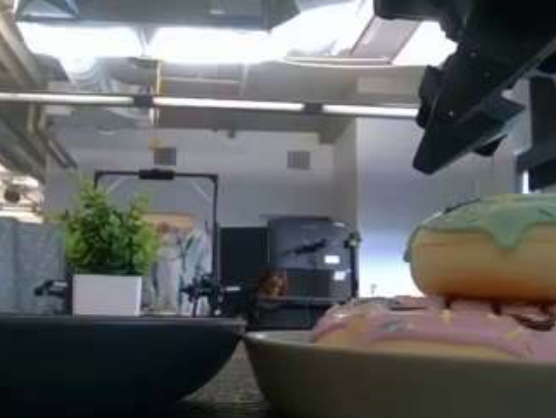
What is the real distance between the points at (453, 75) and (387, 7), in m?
0.103
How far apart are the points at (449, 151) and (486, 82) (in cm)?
5.0
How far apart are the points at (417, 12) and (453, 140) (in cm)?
9.0
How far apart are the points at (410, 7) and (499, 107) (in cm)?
8.0
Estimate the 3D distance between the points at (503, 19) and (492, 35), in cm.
1.0
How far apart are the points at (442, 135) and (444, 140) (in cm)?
0.4
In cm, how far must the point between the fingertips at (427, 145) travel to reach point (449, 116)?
2.4
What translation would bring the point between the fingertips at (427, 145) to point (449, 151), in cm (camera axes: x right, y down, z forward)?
2.0, -0.1, 2.0
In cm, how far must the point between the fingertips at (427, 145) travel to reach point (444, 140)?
3.0
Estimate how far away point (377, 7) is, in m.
0.342
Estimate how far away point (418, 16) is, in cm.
33.9
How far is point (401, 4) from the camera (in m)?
0.335
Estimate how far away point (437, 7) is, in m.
0.330
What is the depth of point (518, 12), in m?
0.264
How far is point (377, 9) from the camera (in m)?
0.341
